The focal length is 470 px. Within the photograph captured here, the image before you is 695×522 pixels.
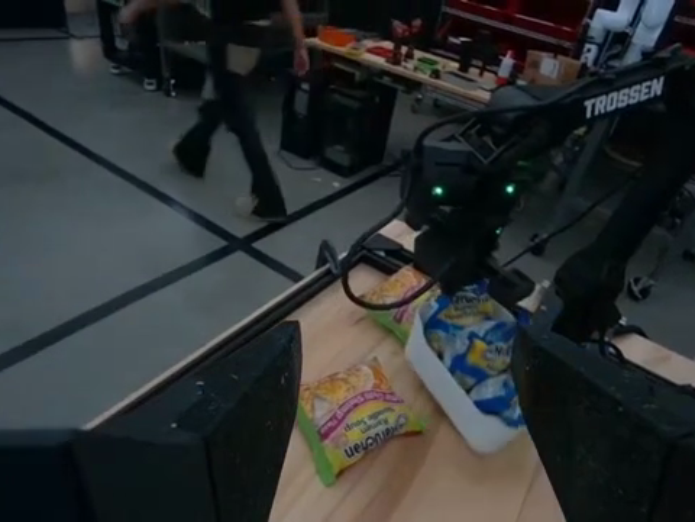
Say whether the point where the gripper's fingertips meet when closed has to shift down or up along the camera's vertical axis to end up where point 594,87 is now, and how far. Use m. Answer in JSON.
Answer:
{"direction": "up", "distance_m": 0.197}

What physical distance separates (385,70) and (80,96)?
2.268 m

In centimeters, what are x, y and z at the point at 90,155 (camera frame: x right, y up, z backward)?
(-151.8, 62.1, -283.8)

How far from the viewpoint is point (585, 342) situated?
666mm

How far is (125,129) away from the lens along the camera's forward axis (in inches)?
126.30

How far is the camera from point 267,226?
8.344ft

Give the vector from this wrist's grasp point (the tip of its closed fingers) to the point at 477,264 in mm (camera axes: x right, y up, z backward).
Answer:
(135, 16, -429)

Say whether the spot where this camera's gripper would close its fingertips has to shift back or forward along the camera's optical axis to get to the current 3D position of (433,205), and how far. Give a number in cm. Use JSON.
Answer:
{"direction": "forward", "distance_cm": 36.6}

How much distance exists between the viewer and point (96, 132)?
310.2 cm

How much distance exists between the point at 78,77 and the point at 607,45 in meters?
3.861

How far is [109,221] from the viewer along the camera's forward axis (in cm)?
233.1

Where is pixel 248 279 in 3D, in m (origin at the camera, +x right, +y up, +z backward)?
(-0.445, -0.082, -2.141)

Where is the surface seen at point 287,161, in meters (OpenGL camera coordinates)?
(-0.416, 0.693, -3.311)

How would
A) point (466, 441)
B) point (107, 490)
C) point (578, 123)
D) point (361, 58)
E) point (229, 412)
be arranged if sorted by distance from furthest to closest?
1. point (361, 58)
2. point (466, 441)
3. point (578, 123)
4. point (229, 412)
5. point (107, 490)

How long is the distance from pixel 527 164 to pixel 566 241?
8.871ft

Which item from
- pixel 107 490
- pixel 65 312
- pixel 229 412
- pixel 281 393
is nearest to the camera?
pixel 107 490

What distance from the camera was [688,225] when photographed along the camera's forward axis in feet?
8.607

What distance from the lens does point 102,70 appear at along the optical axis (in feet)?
13.416

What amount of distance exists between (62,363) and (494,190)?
1630 millimetres

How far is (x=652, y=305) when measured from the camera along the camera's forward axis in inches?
99.53

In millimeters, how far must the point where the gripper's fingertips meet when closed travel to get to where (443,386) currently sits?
484

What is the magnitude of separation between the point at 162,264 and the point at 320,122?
174.0cm

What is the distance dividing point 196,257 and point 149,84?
250.2 centimetres

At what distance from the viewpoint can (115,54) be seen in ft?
13.610

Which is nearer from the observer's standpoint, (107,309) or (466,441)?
(466,441)

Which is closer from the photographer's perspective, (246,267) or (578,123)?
(578,123)

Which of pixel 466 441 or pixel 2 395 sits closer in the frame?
pixel 466 441
